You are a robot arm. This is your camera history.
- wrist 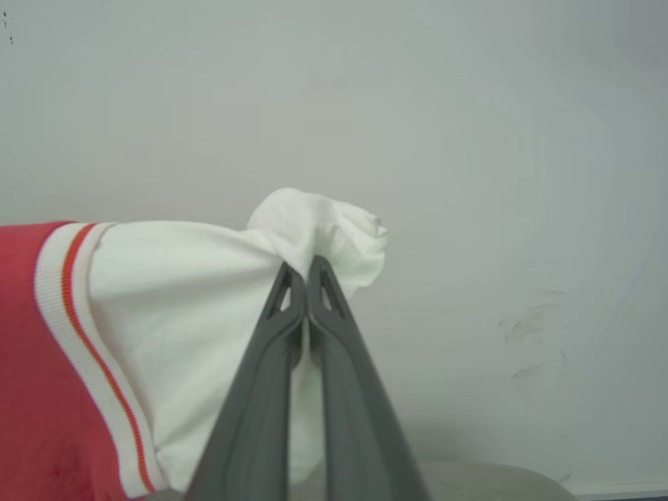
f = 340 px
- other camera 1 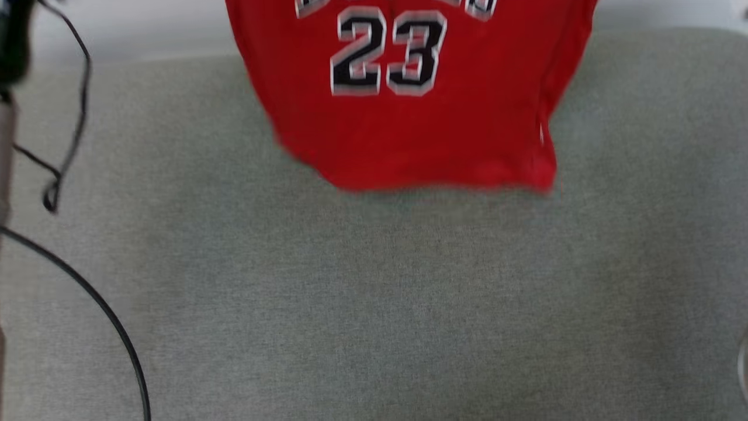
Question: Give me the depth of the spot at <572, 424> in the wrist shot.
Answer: Looks like 62.7 centimeters.

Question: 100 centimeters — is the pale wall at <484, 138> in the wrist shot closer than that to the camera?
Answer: yes

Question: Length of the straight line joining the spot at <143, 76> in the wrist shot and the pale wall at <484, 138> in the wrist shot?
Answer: It comes to 40.9 centimeters.

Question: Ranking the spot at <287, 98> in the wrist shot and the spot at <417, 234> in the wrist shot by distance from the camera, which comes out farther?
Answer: The more distant is the spot at <417, 234> in the wrist shot.

